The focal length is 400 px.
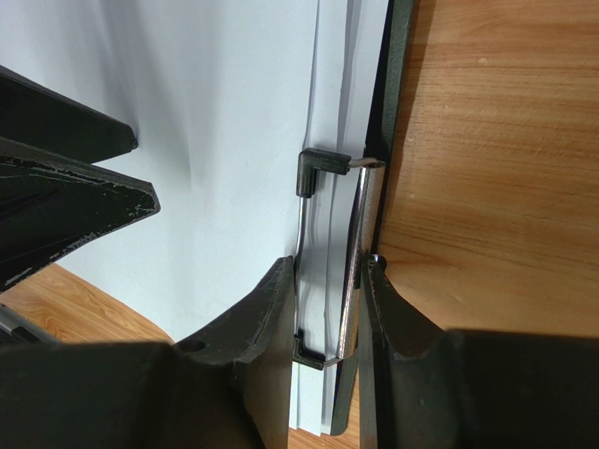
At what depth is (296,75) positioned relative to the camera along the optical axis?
13.9cm

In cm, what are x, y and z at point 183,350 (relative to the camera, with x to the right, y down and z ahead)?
(-2.1, 2.3, 7.4)

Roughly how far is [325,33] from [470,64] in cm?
4.6

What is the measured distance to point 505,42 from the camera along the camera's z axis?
3.98 inches

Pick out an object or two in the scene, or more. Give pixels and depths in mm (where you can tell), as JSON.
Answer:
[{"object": "wire clip", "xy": [368, 207]}, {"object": "folder", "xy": [391, 93], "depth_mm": 121}]

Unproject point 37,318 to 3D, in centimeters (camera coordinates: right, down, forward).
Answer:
(-26.7, 9.6, 42.5)

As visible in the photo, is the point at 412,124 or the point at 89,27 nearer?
the point at 412,124

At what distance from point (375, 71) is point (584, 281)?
0.287ft

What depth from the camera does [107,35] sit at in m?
0.192

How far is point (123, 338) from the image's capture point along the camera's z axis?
0.317m

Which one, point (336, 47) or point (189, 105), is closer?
point (336, 47)

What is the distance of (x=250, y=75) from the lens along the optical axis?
15.1 centimetres

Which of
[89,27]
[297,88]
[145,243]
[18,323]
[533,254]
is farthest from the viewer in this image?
[18,323]

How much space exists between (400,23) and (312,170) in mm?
52

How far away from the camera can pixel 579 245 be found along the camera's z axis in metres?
0.108

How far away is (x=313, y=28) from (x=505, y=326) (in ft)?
0.383

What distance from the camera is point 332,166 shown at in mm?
130

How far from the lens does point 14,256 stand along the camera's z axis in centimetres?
14.6
